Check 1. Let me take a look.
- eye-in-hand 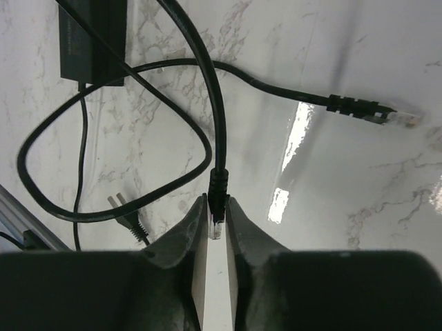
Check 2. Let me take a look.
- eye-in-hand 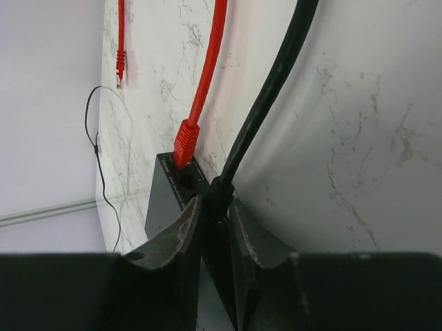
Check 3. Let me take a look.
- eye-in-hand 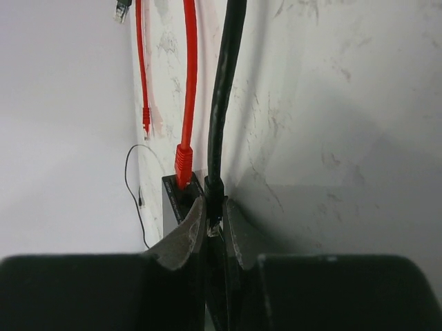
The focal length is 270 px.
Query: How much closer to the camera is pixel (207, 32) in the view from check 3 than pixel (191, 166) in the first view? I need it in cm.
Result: 9.5 centimetres.
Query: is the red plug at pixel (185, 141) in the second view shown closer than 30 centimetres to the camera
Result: Yes.
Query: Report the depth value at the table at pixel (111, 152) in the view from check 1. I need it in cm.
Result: 30.4 centimetres.
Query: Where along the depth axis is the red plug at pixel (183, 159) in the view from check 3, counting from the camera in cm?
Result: 17.7 centimetres.
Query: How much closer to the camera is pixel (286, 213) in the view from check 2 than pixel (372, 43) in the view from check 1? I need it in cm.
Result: 2.9 centimetres.
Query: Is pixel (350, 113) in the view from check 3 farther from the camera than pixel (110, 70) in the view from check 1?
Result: No.
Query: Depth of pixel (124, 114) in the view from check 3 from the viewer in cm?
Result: 52.3 centimetres.
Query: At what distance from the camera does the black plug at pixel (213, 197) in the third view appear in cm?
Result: 13.8 centimetres.
